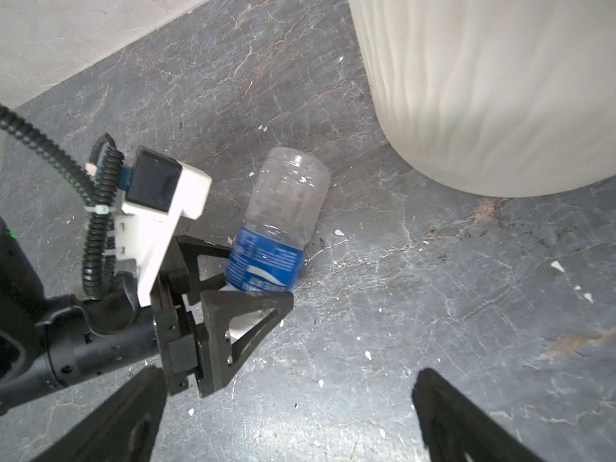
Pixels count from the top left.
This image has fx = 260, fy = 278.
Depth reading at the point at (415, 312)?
About 22.4 cm
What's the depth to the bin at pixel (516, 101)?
About 10.4 cm
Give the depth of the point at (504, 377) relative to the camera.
About 20.0 cm
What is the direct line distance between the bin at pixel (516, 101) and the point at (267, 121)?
About 24.6 cm
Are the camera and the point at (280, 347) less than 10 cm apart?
No
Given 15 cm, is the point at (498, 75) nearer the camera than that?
Yes
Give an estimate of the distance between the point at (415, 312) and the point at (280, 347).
About 12.9 cm
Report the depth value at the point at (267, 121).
About 30.1 cm
